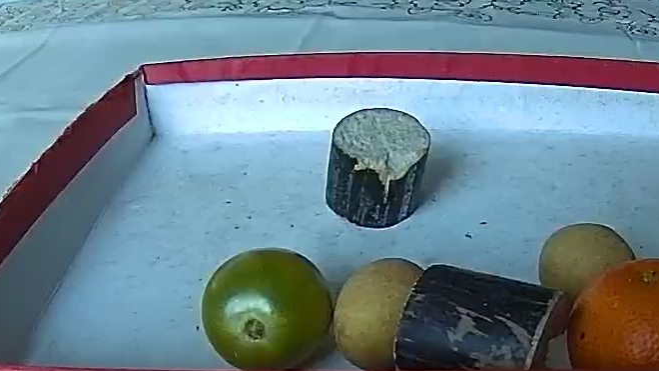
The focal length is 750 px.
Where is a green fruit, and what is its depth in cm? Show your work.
Position in the image: (266, 301)
Edges: (201, 310), (331, 306)
Apparent size = sqrt((331 - 201)^2 + (310 - 306)^2) = 130 px
Physical size ≈ 3.4 cm
Depth = focal length * physical size / apparent size = 750 * 3.4 / 130 = 19.6 cm
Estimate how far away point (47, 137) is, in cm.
33.1
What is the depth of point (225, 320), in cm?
18.5
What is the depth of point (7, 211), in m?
0.215
